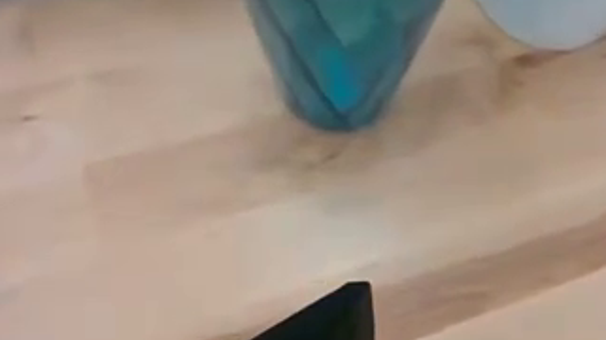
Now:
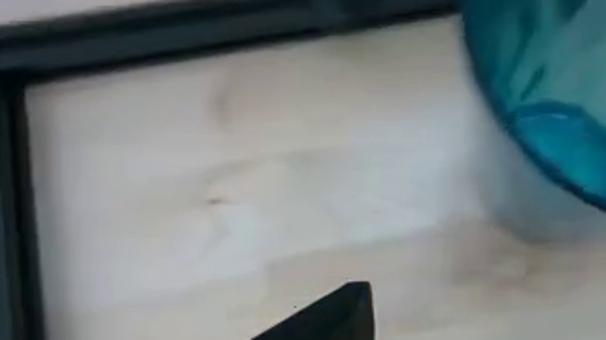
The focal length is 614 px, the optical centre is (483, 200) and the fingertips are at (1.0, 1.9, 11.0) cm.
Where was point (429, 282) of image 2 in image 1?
[241, 171]
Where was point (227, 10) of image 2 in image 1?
out of view
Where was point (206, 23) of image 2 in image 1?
out of view
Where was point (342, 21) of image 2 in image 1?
out of view
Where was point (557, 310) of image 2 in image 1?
[358, 183]
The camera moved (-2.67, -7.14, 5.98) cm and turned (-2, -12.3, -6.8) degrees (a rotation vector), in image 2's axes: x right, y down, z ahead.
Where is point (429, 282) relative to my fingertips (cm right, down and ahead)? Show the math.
In image 1: (241, 171)
Lens distortion: small
Without the rotation = (241, 171) rotated by (2, 12.3, 6.8) degrees = (389, 132)
Disparity in y = 132 - 282 = -150 px
Pixels from centre = 132 - 200 = -68 px
Depth = (focal length · move down - pixels from centre · move ahead) / disparity = (614 · (-7.14) - (-68) · 5.98) / (-150) = (-4383.96 - (-406.64)) / (-150) = -3977.32 / (-150) = 26.5 cm
Right of the camera = (x - centre x) · depth / focal length = (429 - 483) · 26.5 / 614 = -2.3 cm
Down from the camera = (y - centre y) · depth / focal length = (282 - 200) · 26.5 / 614 = 3.5 cm
From the fingertips = (right, down, depth) - fingertips = (-2.3, 3.5, 26.5) - (1.0, 1.9, 11.0) = (-3.3, 1.6, 15.5) cm
Is that point where the fingertips would close? no
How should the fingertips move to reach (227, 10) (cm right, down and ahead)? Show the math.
In image 1: out of view, so can't triangulate
Estimated depth ≈ 26.4 cm
Right of the camera ≈ -11.1 cm
Down from the camera ≈ -8.3 cm
From the fingertips = (right, down, depth) - fingertips = (-11.1, -8.3, 26.4) - (1.0, 1.9, 11.0) = (-12.1, -10.2, 15.4) cm
Is that point where the fingertips would close? no
